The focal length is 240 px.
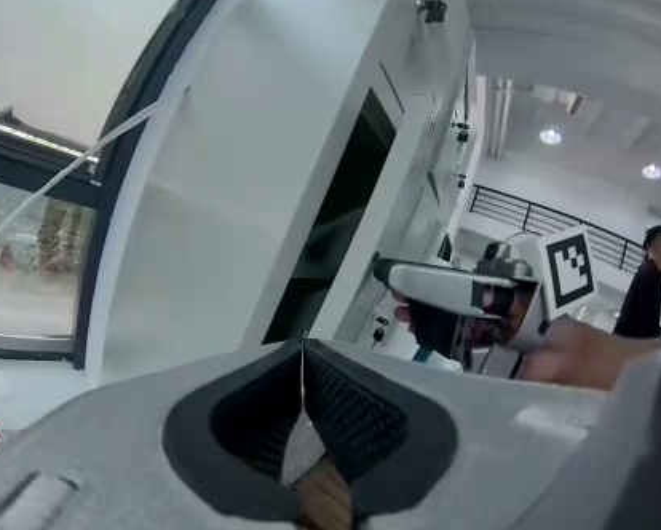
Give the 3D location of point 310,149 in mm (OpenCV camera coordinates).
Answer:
(-16, -98, 188)

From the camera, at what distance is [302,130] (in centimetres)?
19.4

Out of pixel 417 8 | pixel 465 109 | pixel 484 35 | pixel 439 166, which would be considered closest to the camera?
pixel 417 8

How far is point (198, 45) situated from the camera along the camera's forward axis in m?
0.408

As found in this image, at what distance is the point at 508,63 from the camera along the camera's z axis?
108.4 centimetres

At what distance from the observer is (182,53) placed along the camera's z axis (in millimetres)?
460

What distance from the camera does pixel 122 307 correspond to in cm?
40.1

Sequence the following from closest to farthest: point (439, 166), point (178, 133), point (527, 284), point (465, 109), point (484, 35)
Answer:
point (527, 284)
point (178, 133)
point (439, 166)
point (465, 109)
point (484, 35)

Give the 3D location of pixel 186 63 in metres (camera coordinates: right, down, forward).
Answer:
(-0.380, -0.525, 0.430)

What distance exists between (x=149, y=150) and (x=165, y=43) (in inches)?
14.68

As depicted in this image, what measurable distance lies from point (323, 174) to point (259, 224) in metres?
0.073

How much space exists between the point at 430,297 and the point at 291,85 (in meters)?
0.243

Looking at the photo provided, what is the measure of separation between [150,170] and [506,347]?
616mm

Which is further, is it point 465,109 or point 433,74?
point 465,109

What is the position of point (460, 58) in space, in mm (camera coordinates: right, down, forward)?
(300, -434, 378)

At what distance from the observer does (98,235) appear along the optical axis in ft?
1.768

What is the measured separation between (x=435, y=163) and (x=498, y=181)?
6.653 meters

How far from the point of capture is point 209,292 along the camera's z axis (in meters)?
0.239

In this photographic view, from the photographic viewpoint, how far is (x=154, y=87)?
18.12 inches

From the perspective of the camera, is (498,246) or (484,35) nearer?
(498,246)

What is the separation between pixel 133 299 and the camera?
36.8 centimetres

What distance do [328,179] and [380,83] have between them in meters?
0.125

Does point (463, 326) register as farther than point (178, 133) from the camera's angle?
No
